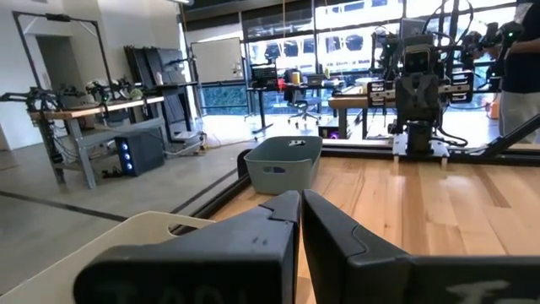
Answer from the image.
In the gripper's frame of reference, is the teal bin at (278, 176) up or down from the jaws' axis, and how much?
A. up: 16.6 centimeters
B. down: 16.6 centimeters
B.
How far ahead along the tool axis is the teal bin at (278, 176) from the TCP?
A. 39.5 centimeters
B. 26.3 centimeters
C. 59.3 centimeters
A.
